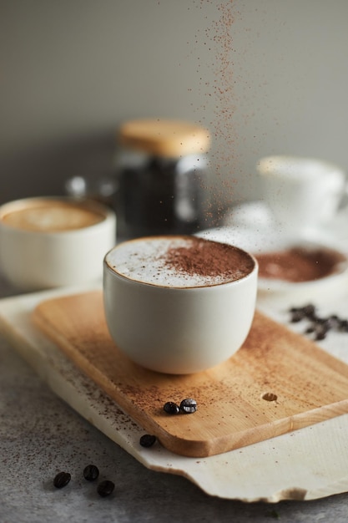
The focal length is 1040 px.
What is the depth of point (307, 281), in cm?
82.9
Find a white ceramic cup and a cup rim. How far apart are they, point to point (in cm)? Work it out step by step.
White ceramic cup: at (175, 307), depth: about 61.5 cm
Cup rim: at (174, 286), depth: about 61.3 cm
Gap across the image: about 1.2 cm
Depth gap = 61.5 - 61.3 = 0.2 cm
Straight-line distance = sqrt(gap across the image^2 + depth gap^2) = sqrt(1.2^2 + 0.2^2) = 1.2 cm
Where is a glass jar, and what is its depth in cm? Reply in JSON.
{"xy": [160, 178], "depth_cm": 102.4}
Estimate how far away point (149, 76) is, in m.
1.175
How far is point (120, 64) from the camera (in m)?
1.151
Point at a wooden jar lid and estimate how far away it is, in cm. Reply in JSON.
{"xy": [164, 137], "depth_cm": 101.9}
